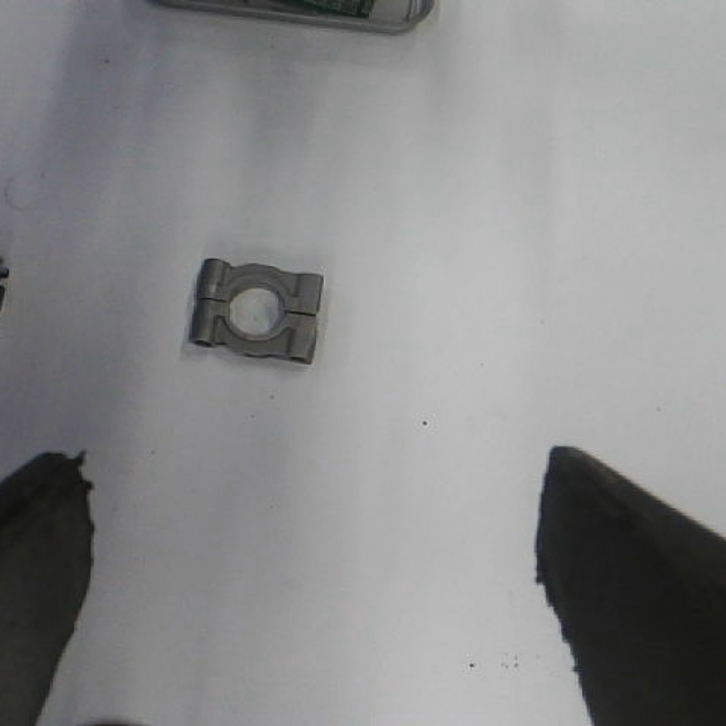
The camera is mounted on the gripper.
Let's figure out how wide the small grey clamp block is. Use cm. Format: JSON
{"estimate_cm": 5.2}

